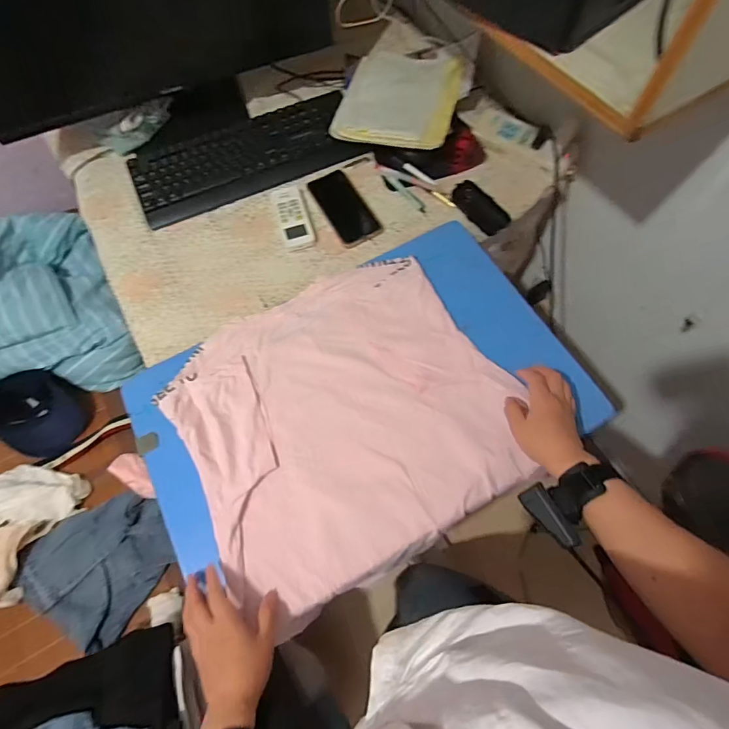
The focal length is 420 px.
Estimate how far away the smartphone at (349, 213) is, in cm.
74.6
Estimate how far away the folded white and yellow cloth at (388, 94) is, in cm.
78.3
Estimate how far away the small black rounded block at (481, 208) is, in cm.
73.7
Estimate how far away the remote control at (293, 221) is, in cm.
74.9
